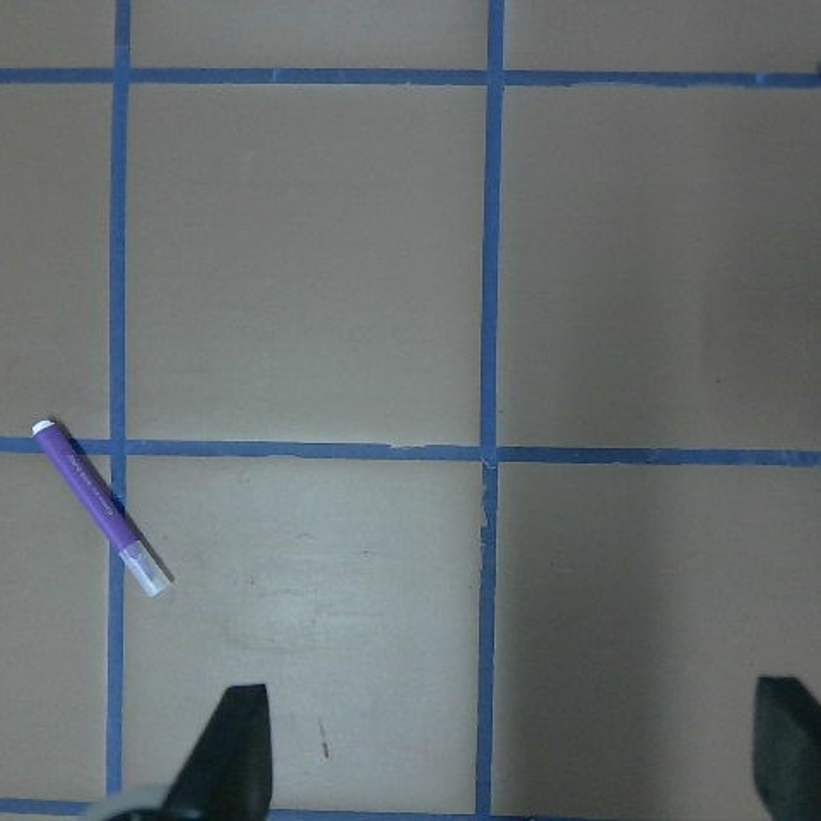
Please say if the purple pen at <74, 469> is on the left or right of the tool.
left

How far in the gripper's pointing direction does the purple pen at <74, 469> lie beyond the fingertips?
13.9 inches

